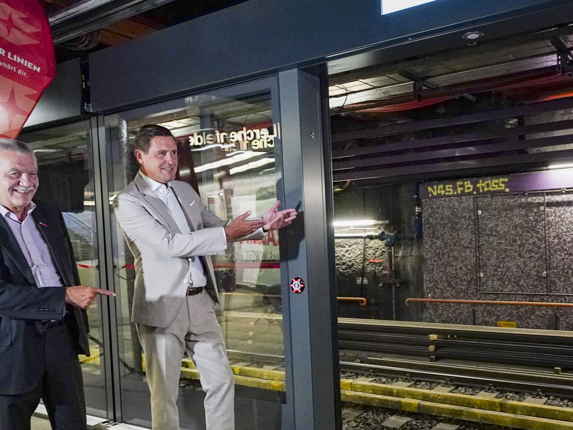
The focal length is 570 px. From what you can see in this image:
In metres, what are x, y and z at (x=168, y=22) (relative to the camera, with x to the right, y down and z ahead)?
(-1.31, -2.13, 6.68)

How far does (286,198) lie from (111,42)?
170 inches

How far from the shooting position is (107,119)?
4720 mm

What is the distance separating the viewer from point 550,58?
6.06m

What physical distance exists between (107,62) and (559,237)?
286 inches

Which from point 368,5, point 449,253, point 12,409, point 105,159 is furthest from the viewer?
point 449,253

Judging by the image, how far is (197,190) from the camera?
444cm

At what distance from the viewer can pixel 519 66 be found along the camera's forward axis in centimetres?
621

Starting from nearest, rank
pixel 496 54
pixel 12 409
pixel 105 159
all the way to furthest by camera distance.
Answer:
pixel 12 409, pixel 105 159, pixel 496 54

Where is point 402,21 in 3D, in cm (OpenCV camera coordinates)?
(61, -100, 298)

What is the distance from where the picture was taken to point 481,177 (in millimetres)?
9522

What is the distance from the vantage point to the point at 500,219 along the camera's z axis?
372 inches

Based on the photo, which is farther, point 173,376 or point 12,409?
point 173,376

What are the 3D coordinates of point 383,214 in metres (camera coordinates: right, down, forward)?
(1.96, -0.01, 11.40)

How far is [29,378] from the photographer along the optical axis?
2.58m

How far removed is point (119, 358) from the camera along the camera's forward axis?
4.63 m

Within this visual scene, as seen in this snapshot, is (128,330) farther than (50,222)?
Yes

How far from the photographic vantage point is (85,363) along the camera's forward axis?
5.11 metres

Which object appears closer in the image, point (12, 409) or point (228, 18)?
point (12, 409)

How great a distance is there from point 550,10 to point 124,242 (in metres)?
3.45

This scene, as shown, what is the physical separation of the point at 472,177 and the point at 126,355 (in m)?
6.94

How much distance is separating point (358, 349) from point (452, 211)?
130 inches

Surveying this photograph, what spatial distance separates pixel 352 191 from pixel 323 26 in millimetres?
8625
